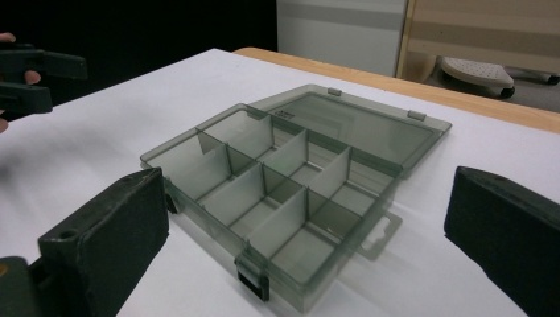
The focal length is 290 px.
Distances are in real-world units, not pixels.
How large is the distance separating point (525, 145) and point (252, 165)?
0.911 ft

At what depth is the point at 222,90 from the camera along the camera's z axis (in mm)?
465

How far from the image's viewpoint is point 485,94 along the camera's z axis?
1.565 metres

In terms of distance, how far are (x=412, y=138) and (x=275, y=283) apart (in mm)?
225

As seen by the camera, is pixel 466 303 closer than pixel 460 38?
Yes

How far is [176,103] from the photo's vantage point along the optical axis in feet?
1.449

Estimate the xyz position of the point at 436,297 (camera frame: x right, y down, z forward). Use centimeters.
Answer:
(10.1, 9.0, 18.3)

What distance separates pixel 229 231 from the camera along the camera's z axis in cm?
18.9

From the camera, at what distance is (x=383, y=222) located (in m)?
0.195

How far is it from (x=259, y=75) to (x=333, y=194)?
1.010ft

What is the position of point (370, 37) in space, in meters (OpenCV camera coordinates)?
(0.442, -0.586, 1.388)

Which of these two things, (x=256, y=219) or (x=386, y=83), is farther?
(x=386, y=83)

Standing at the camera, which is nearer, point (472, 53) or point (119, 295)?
point (119, 295)

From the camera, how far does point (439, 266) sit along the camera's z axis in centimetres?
19.9

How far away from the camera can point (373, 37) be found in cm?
138.1

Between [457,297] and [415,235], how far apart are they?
50mm

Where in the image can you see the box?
(284, 192)

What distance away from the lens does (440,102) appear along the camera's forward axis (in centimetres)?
41.6
